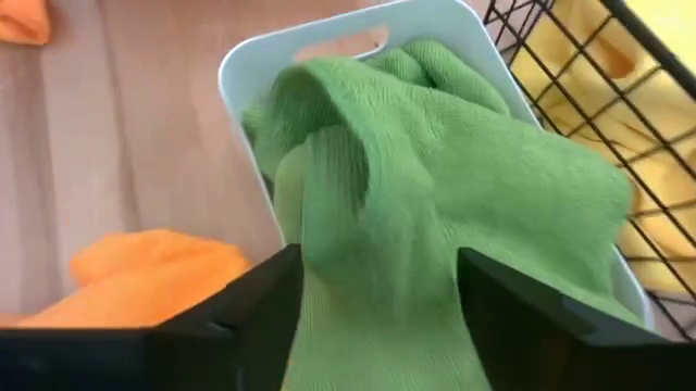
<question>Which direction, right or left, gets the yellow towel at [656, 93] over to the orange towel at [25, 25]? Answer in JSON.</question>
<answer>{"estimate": "left"}</answer>
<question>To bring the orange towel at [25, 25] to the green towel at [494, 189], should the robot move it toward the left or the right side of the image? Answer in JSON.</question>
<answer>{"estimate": "right"}</answer>
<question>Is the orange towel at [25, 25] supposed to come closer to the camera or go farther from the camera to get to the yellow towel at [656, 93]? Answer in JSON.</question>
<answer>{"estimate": "closer"}</answer>
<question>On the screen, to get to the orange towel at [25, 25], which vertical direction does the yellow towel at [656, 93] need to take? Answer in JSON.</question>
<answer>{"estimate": "up"}</answer>
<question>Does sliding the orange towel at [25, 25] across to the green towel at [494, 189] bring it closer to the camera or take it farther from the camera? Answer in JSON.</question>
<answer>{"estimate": "closer"}</answer>
